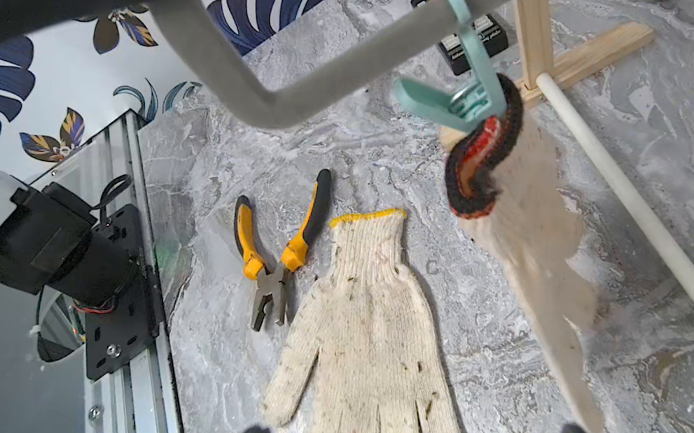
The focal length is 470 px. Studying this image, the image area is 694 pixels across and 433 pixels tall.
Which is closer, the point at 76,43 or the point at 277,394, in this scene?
the point at 277,394

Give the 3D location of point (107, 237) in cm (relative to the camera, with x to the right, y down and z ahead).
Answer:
(-27.1, 2.0, 59.7)

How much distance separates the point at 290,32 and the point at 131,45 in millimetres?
228

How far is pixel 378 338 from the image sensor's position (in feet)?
1.268

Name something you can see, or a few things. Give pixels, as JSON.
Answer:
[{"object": "red-and-black-cuffed glove", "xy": [533, 239]}, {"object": "teal clip", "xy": [454, 104]}]

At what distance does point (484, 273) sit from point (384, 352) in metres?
0.099

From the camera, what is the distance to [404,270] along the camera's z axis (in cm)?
40.4

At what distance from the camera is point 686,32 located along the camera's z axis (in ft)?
1.301

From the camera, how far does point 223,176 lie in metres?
0.595

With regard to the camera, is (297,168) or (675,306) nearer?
(675,306)

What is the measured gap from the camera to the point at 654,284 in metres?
0.311

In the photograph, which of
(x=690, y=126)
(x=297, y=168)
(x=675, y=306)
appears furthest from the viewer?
(x=297, y=168)

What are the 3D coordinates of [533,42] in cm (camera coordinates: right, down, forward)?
(17.3, -15.1, 40.6)

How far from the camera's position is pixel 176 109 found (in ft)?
2.378

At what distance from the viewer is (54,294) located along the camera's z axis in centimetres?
59.5

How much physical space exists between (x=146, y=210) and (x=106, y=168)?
139mm

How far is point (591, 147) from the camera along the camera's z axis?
381mm

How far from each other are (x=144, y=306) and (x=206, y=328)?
0.082 meters
